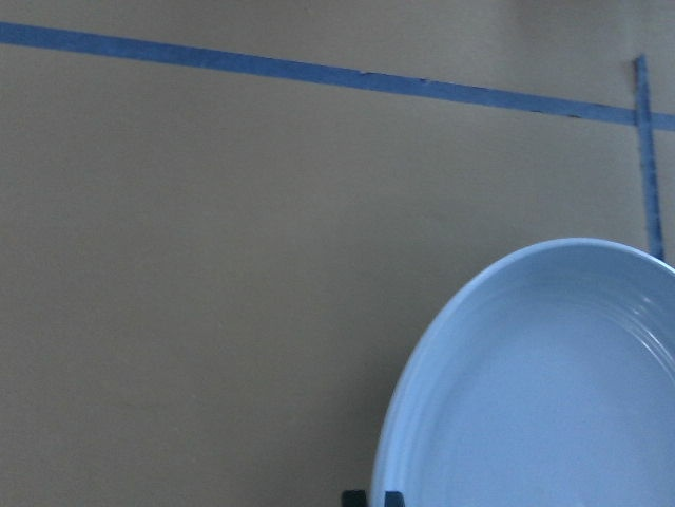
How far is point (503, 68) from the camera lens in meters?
0.260

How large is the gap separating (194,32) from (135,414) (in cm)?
16.8

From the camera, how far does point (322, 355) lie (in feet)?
0.693

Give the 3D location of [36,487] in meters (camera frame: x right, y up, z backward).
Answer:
(-0.113, -0.086, -0.182)

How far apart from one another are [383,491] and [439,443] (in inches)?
1.28

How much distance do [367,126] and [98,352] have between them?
154 millimetres

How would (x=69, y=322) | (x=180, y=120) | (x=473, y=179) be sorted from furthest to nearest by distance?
(x=473, y=179)
(x=180, y=120)
(x=69, y=322)

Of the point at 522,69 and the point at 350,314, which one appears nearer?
the point at 350,314

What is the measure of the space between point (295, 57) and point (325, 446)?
0.580ft

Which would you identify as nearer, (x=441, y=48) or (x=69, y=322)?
(x=69, y=322)

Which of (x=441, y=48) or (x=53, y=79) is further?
(x=441, y=48)

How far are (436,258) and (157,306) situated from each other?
0.413ft

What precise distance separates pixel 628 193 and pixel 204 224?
0.222 meters

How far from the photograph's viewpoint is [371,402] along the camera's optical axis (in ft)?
0.697

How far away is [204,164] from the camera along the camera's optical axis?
21.5 cm

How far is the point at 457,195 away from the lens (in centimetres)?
24.0

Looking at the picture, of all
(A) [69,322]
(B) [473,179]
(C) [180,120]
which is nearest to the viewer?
(A) [69,322]

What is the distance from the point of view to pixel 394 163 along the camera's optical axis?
0.774 ft

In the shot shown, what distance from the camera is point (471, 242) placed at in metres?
0.238

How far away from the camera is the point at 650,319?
0.739ft

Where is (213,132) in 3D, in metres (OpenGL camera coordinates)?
(-0.055, 0.055, -0.218)

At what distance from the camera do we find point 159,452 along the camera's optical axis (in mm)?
193

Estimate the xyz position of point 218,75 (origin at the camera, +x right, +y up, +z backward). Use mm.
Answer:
(-54, 82, -223)
